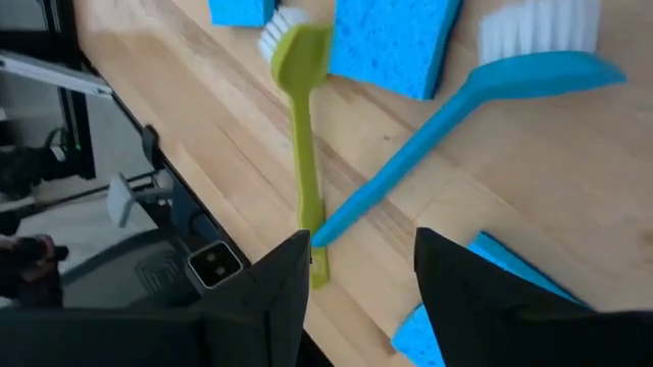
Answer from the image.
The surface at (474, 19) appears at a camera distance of 139 millimeters.
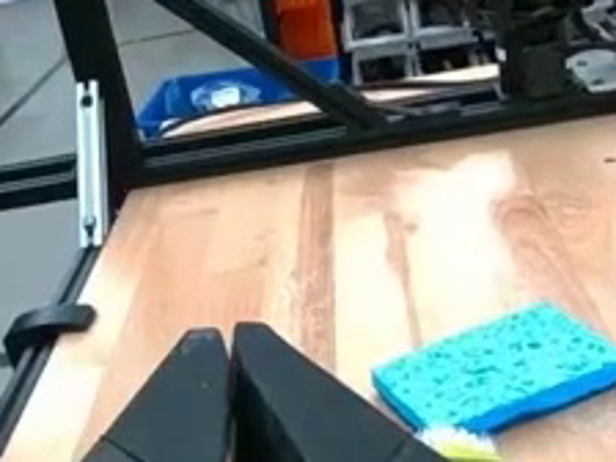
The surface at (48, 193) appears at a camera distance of 804 millimeters.
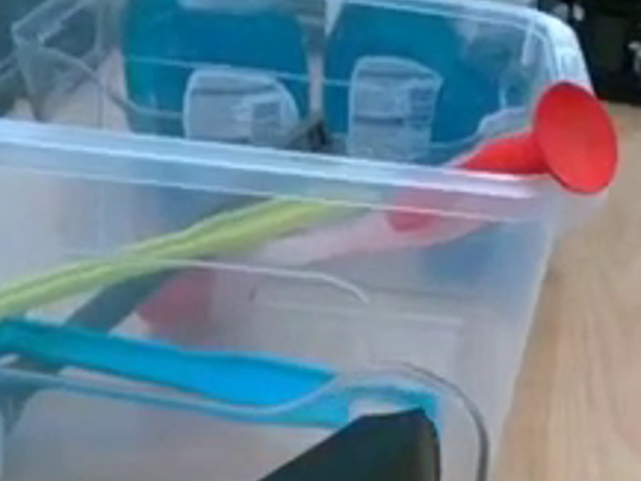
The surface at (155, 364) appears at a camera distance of 304 millimeters.
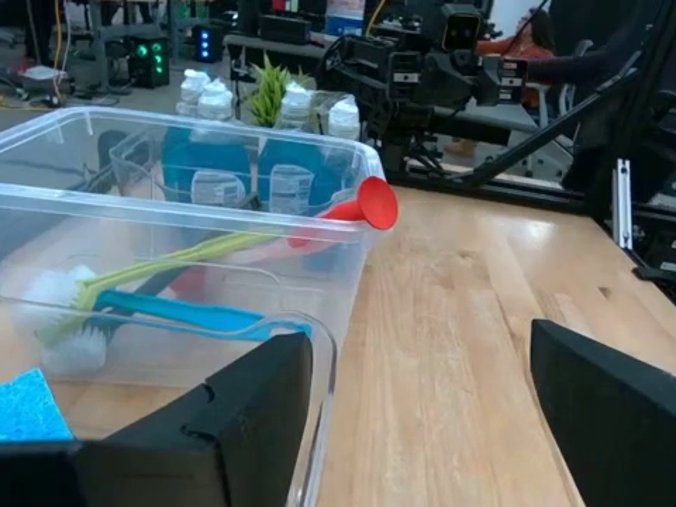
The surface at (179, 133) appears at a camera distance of 412 millimeters.
